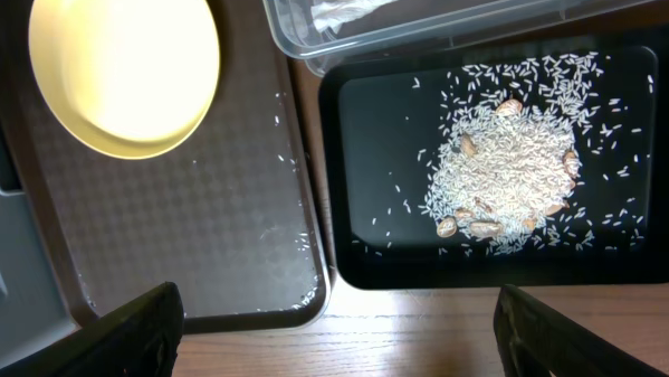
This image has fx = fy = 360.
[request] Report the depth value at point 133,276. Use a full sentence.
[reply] Point 133,276 sits 15.3 inches from the camera.
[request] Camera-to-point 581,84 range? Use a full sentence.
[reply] Looking through the camera, point 581,84 is about 11.1 inches away.
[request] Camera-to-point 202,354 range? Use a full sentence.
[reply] From where the picture was taken, point 202,354 is about 15.8 inches away.
